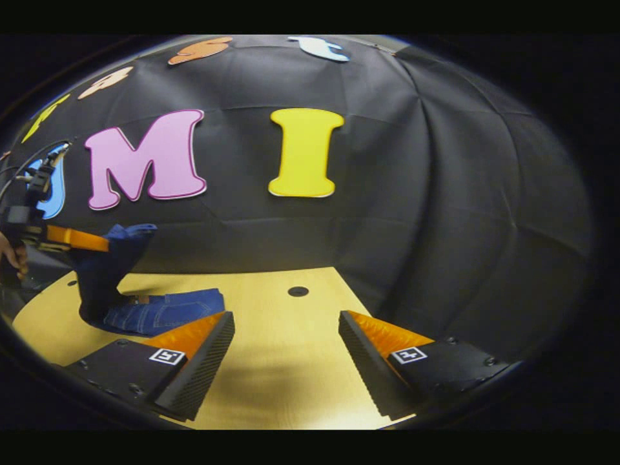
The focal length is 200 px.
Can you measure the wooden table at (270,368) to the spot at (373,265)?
430 mm
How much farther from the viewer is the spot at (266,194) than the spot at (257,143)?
63 mm
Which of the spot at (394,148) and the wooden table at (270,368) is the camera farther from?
the spot at (394,148)
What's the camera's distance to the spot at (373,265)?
552 mm
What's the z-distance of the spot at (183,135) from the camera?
300 mm
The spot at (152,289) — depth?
394 mm
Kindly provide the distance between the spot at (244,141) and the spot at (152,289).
510 mm
